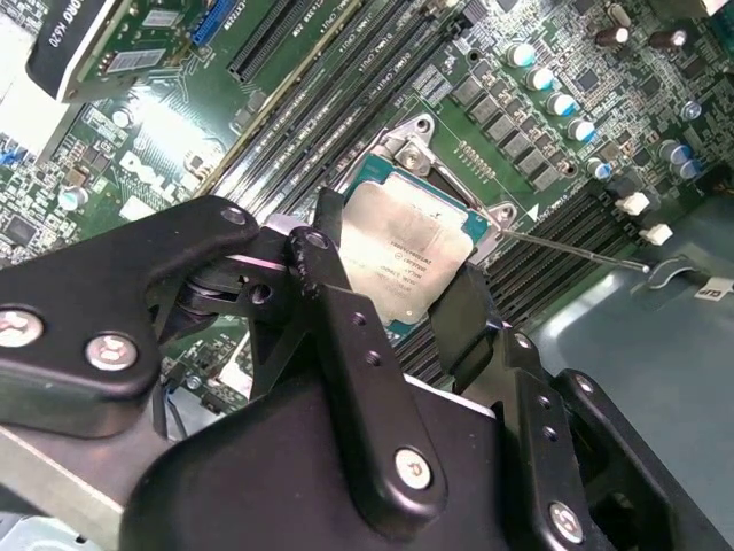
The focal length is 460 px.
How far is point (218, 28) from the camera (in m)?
0.17
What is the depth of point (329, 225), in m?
0.12
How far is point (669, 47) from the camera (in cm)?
17.2
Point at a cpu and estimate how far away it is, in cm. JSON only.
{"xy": [413, 258], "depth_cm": 14.5}
